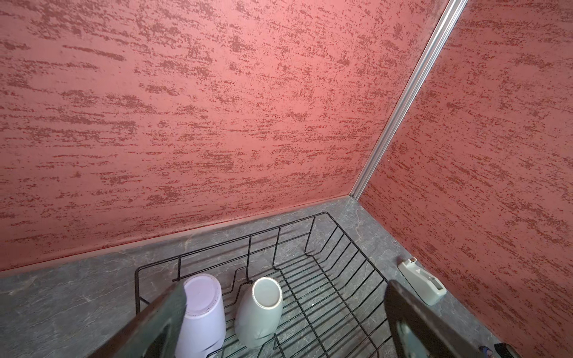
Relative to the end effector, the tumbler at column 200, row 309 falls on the left.
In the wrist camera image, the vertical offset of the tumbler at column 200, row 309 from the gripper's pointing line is 184mm down.
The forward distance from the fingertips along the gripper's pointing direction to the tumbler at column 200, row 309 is 105mm.
